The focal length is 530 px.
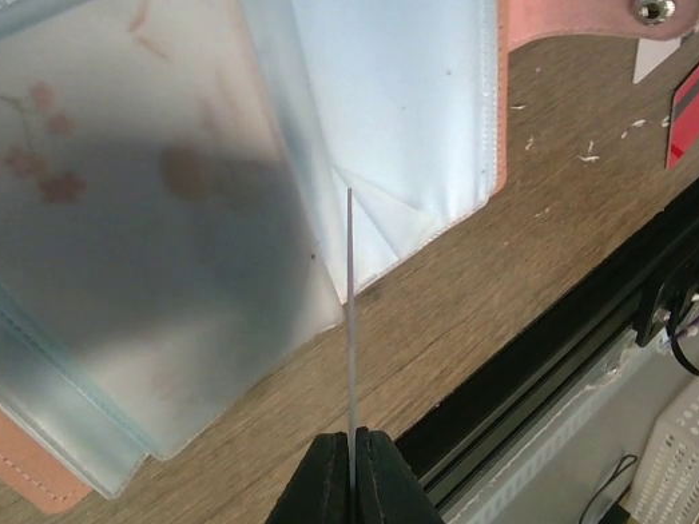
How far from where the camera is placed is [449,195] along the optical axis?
14.8 centimetres

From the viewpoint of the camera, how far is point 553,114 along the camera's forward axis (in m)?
0.19

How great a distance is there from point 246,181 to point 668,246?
1.105 ft

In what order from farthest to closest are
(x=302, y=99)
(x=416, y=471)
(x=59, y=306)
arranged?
(x=416, y=471) > (x=302, y=99) > (x=59, y=306)

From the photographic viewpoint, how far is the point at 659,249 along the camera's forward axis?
340mm

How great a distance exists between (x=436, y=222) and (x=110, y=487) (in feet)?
0.34

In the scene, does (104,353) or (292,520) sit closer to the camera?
(292,520)

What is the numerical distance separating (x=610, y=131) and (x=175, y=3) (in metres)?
0.20

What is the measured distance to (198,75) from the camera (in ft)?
0.29

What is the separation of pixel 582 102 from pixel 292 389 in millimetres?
149

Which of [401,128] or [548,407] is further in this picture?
[548,407]

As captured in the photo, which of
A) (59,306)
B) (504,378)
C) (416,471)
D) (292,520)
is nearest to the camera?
(292,520)

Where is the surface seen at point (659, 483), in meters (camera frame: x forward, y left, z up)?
(0.676, -0.408, -0.291)

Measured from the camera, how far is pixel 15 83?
0.07m

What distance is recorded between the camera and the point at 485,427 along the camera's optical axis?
274mm

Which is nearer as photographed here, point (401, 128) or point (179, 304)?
point (179, 304)

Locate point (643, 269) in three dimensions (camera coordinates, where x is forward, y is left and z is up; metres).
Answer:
(0.334, -0.189, -0.005)

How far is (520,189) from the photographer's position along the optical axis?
19.5 cm

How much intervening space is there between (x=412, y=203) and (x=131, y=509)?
0.365 ft

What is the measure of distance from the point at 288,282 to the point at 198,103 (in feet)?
0.16

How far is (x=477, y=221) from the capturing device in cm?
18.6

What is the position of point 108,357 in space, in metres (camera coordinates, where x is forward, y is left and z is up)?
(0.097, 0.045, -0.018)

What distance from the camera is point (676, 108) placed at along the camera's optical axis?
256mm
